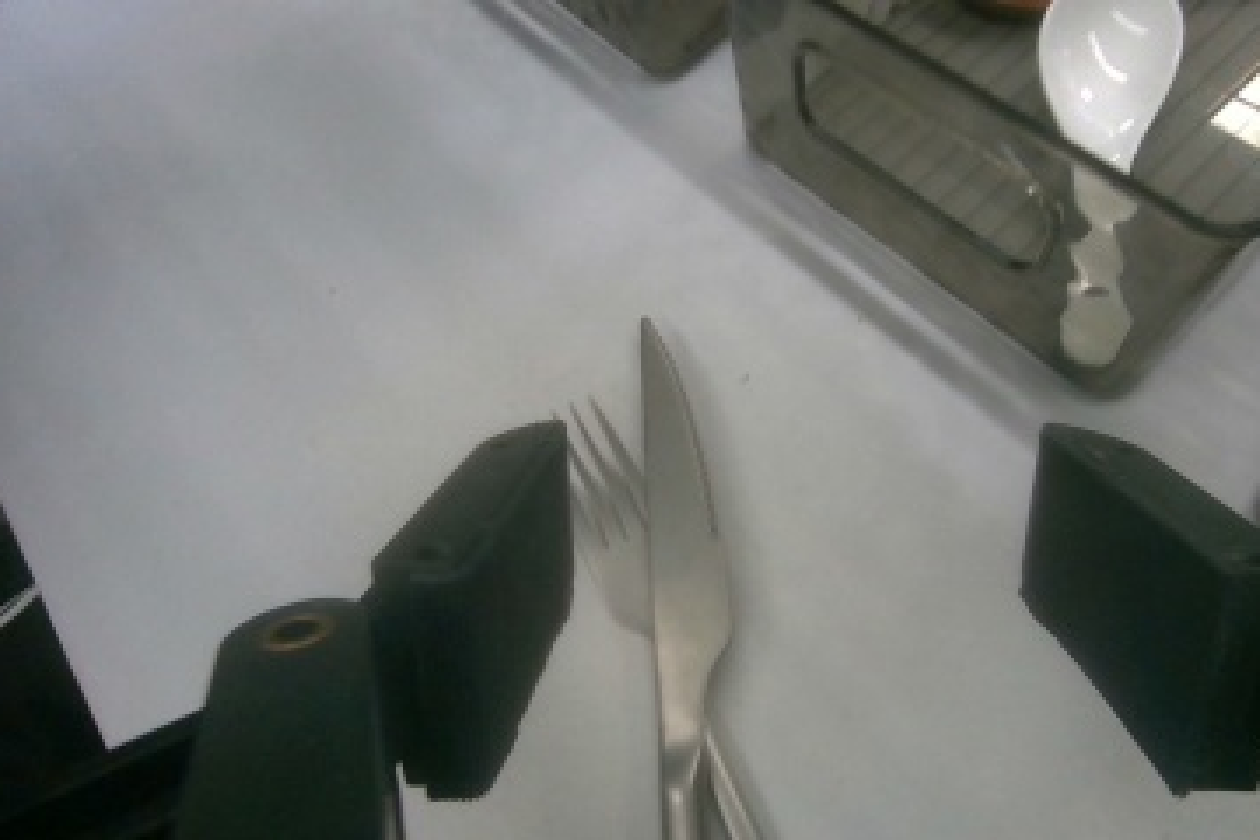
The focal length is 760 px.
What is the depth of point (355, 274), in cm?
26.3
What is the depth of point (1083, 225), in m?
0.165
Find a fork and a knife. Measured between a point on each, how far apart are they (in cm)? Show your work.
Fork: pixel (610, 509), depth ≈ 21.6 cm
Knife: pixel (687, 551), depth ≈ 20.2 cm
Gap in the image plane ≈ 2.5 cm
Depth gap = 21.6 - 20.2 = 1.4 cm
Distance = √(gap in the image plane² + depth gap²) = √(2.5² + 1.4²) = 2.9 cm
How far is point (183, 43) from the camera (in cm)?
32.6
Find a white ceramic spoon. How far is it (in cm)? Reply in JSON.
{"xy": [1111, 40], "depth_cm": 23.7}
